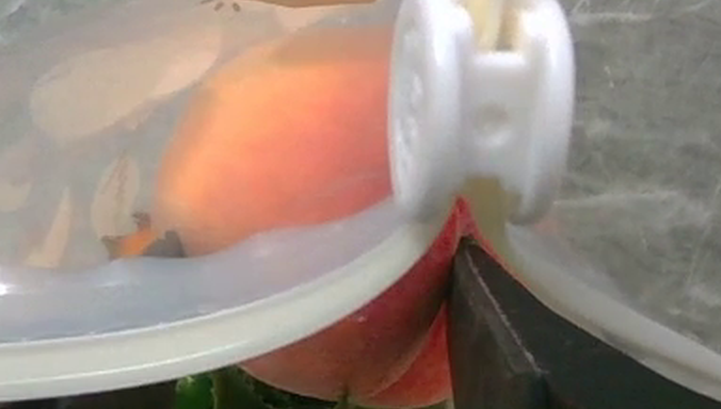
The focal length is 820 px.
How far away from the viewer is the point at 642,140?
0.294 m

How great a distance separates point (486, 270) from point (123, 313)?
53 mm

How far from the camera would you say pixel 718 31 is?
0.294 m

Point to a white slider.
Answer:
(479, 100)

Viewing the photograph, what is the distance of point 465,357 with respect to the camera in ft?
0.378

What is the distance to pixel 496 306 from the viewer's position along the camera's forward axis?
0.355 feet

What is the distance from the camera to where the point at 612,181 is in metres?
0.294

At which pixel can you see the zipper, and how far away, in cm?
[12,360], 9.0 cm

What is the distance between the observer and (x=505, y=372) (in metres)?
0.089

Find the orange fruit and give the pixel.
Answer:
[285, 147]

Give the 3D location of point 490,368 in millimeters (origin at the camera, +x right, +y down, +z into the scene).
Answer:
(15, 19, 97)

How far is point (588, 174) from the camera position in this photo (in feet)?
0.974

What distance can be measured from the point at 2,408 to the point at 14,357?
0.056ft

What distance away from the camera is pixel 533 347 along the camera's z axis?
0.094 m

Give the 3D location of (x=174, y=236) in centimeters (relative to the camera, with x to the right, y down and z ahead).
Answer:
(-3.0, 0.5, 13.4)
